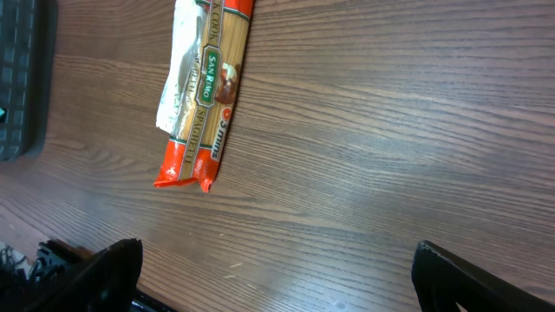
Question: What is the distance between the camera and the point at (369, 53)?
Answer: Its depth is about 330 mm.

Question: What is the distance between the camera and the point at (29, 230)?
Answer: Its depth is about 585 mm.

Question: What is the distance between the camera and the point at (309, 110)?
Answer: Its depth is about 357 mm.

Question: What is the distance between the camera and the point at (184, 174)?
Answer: Its depth is about 359 mm.

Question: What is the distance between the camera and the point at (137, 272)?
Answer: Its depth is about 96 mm.

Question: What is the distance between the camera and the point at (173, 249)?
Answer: Its depth is about 434 mm.

